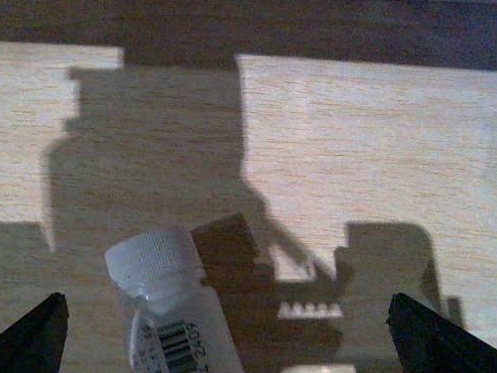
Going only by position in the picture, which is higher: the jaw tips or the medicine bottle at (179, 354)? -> In the picture, the jaw tips appear higher than the medicine bottle at (179, 354).
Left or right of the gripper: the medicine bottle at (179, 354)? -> Hmm, left.
